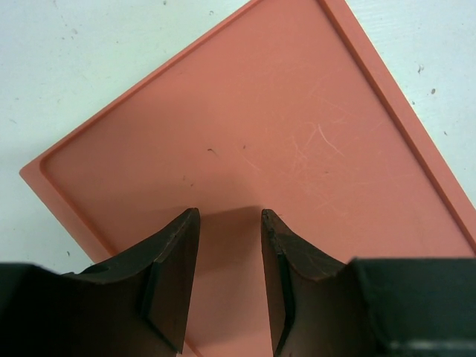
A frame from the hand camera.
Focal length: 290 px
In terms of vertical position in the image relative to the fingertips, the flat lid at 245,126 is further up.
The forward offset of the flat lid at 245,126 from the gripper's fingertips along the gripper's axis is 3.3cm.
